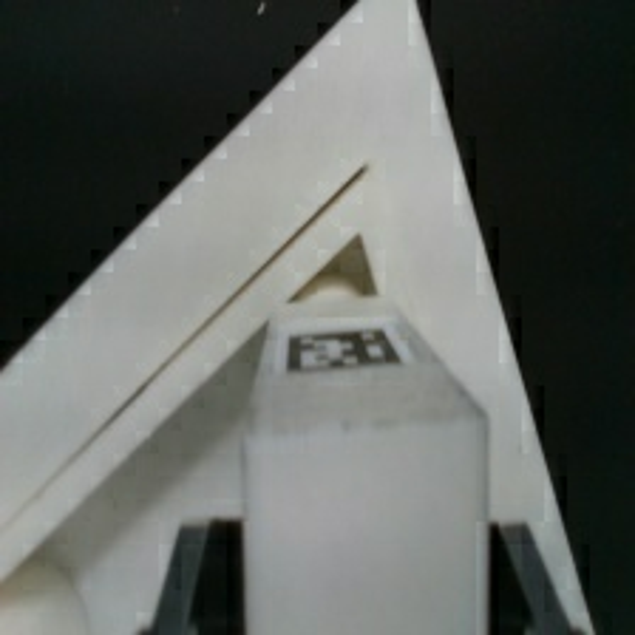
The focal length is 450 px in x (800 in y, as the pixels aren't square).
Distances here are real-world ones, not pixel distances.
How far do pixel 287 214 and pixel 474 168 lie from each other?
63 millimetres

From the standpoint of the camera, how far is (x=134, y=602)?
0.152 metres

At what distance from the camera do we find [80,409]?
0.119m

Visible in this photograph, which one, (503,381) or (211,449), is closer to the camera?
(503,381)

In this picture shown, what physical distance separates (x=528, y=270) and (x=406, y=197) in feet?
0.179

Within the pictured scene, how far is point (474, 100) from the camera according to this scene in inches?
5.41

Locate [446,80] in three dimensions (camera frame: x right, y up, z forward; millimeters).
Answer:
(38, 40, 137)

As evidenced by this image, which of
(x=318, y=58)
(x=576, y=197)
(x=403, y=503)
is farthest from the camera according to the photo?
(x=576, y=197)

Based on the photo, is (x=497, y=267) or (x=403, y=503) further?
(x=497, y=267)

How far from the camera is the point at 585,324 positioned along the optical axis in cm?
14.3

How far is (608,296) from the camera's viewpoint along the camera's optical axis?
14.2 centimetres

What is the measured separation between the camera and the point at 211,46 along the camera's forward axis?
0.451 feet

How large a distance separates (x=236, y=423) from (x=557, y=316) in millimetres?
104

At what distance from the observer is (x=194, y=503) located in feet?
0.487

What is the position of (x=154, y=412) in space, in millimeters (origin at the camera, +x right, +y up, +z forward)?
(-44, -15, 119)

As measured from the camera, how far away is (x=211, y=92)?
0.455 feet

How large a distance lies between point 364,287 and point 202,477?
6.6 cm

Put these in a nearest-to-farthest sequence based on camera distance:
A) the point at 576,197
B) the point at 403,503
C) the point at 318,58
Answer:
the point at 403,503 < the point at 318,58 < the point at 576,197

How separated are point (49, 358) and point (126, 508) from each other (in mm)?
44

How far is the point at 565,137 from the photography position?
13.8cm

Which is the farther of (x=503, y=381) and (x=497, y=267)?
(x=497, y=267)

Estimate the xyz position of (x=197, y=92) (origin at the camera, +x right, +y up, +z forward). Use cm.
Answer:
(-3.9, 3.8, 13.9)
